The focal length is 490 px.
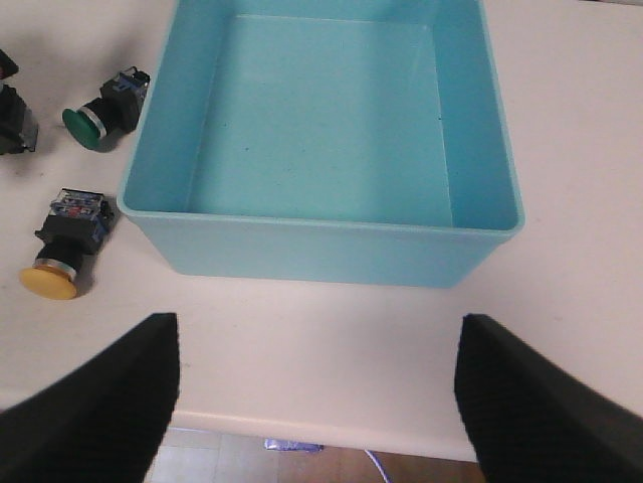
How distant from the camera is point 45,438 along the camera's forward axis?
0.065 m

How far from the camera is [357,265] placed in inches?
13.36

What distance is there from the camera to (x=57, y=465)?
0.064m

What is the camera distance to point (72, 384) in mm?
81

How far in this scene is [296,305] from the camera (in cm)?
36.9

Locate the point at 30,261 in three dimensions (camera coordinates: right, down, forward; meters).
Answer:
(-0.218, 0.024, 0.378)

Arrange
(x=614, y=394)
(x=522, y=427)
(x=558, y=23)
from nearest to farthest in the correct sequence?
(x=522, y=427), (x=614, y=394), (x=558, y=23)

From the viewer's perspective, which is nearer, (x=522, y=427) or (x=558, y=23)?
(x=522, y=427)

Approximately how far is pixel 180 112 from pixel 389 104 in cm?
19.1

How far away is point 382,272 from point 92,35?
0.381m

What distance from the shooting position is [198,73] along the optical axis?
424mm

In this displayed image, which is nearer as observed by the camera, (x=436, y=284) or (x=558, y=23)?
(x=436, y=284)

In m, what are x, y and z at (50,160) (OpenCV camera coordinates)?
(-0.228, -0.059, 0.424)

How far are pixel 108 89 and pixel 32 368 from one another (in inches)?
8.86

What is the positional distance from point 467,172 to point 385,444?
0.203 m

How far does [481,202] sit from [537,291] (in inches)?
3.72

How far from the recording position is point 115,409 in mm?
83

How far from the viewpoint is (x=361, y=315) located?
36.7 centimetres

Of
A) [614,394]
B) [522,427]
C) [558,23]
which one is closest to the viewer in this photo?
[522,427]

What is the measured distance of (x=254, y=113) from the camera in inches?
17.74

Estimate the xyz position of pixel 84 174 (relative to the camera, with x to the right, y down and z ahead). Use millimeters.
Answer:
(-196, -46, 419)

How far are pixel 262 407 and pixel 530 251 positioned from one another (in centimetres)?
24.2

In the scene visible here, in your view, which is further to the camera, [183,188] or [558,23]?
[558,23]
